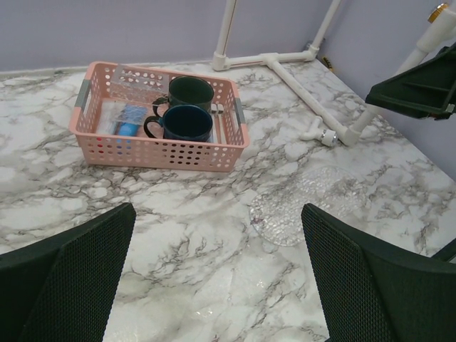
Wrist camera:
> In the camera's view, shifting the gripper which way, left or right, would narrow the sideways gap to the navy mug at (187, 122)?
Left.
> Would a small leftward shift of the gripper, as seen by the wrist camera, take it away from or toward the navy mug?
Toward.
